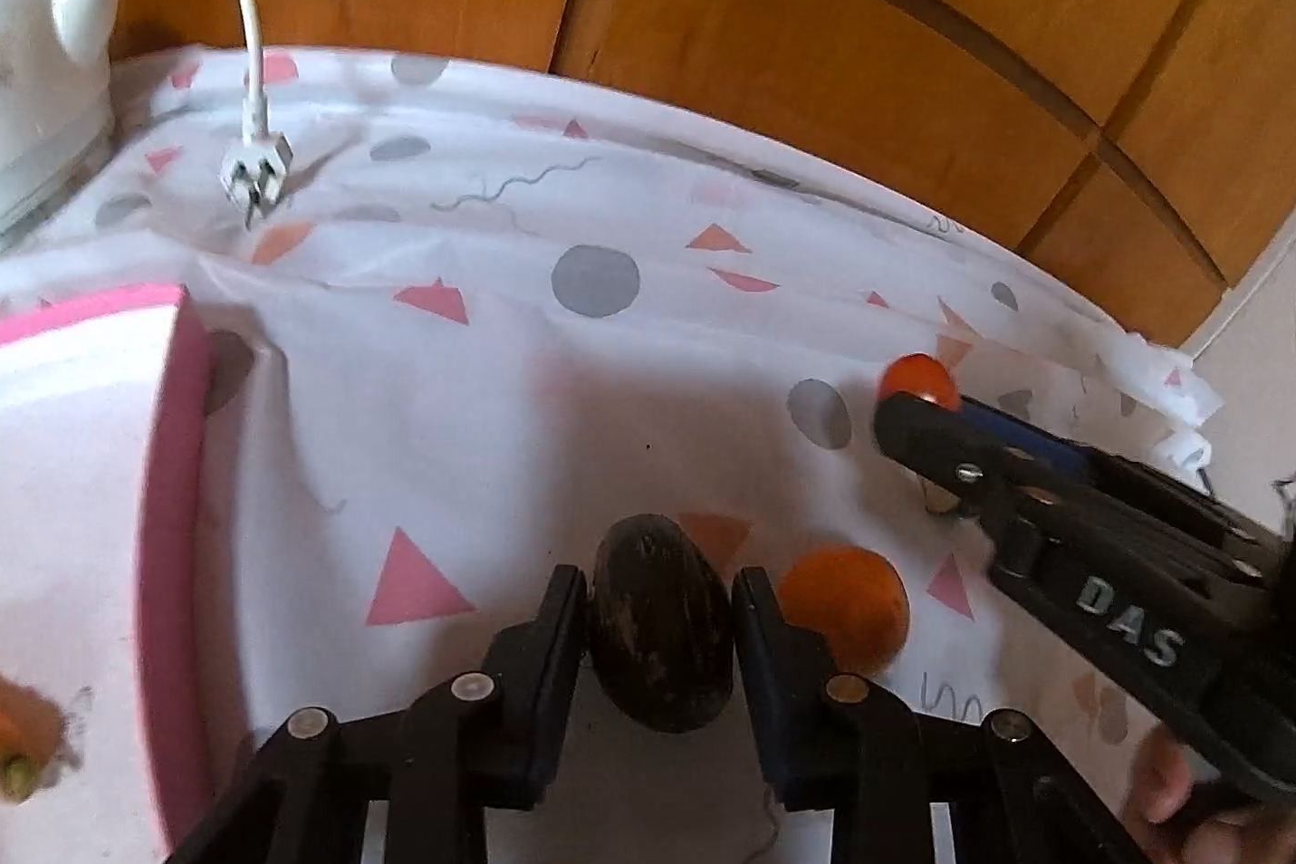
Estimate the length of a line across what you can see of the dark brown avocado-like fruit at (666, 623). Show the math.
True size ≈ 2.8 cm
Edge pixels: (590, 623), (731, 623)
Size in the image = 731 - 590 = 141 px
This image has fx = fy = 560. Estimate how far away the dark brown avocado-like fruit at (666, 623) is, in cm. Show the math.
Distance = focal length × true size / size in the image = 560 × 2.8 / 141 = 11.1 cm
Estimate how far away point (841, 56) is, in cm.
26.9
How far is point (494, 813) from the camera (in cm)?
9.8
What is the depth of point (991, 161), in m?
0.32
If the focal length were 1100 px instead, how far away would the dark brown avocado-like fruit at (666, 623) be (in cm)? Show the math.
Distance = focal length × true size / size in the image = 1100 × 2.8 / 141 = 21.8 cm
